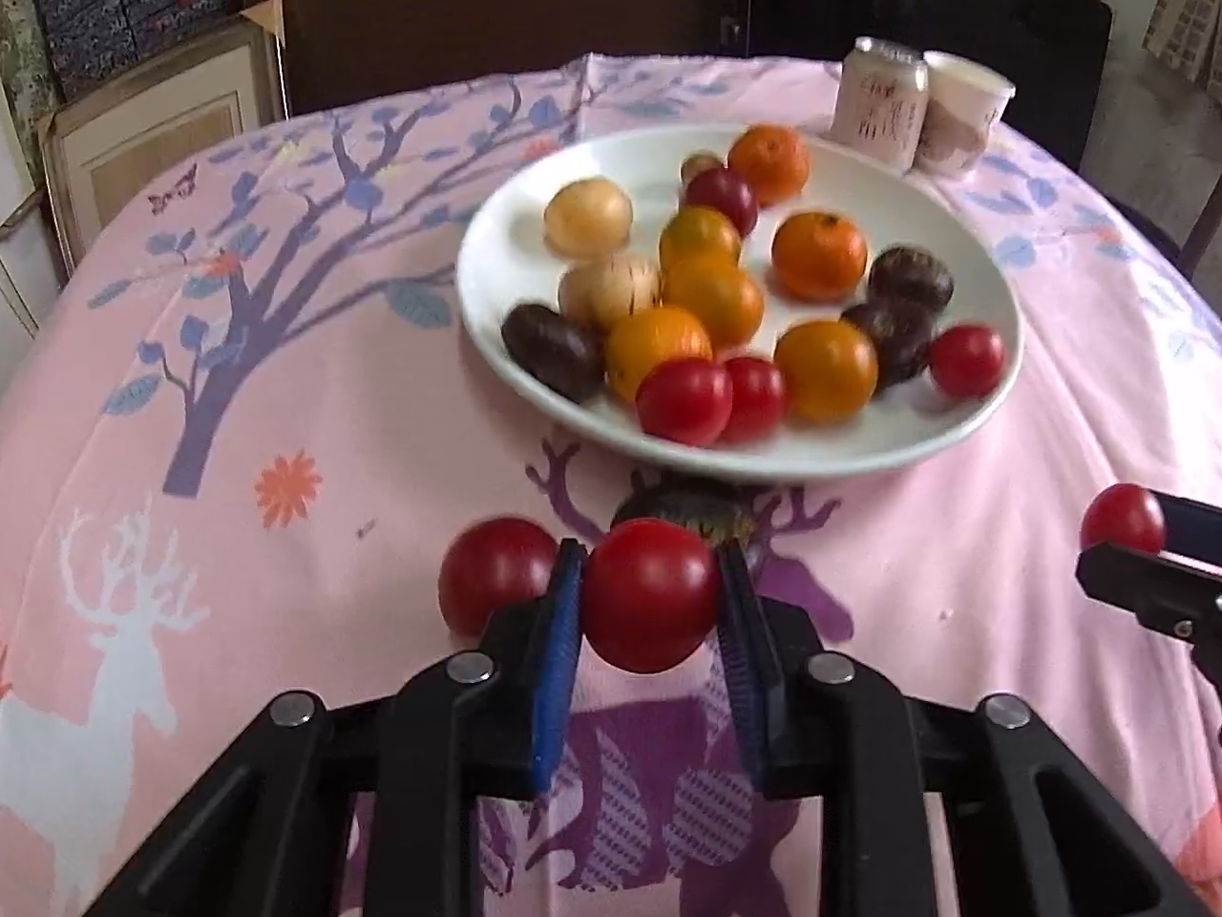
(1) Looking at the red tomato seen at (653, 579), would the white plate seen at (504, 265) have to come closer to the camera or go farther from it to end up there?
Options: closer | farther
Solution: closer
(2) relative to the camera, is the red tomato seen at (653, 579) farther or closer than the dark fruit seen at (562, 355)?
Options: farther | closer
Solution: closer
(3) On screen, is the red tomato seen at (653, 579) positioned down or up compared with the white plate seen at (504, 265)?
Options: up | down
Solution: down
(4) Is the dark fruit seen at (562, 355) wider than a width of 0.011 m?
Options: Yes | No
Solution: Yes
